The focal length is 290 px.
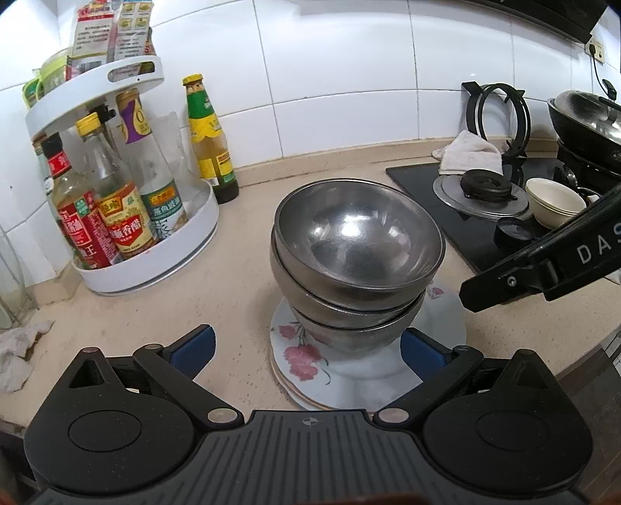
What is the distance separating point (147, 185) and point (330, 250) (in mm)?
327

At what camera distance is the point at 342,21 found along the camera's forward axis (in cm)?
45.4

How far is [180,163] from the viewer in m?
0.45

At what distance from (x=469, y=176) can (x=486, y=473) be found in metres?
0.54

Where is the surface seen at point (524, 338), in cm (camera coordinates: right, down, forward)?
(21.8, 7.3, 24.6)

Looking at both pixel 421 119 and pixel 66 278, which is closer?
pixel 66 278

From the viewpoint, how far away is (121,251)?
0.38 meters

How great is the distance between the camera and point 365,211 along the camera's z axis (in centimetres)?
23.4

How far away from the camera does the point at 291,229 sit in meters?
0.20

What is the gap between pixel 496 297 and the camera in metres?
0.12

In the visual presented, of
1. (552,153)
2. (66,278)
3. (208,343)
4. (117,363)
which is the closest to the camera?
(117,363)

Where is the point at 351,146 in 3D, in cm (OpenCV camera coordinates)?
(8.2, -28.0, 63.5)

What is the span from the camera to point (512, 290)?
116 mm

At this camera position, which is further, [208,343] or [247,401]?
[247,401]

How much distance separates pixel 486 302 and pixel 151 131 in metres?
0.45

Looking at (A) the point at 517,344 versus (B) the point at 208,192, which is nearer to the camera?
(A) the point at 517,344

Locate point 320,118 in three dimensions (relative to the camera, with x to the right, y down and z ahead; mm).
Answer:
(11, -326, 586)

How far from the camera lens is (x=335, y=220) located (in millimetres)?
227

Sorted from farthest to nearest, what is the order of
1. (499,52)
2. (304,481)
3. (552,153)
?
(552,153)
(499,52)
(304,481)

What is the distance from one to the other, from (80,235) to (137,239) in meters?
0.09

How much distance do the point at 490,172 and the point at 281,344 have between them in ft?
1.64

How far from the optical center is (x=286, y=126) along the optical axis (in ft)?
1.92

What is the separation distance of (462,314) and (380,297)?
13.6 centimetres
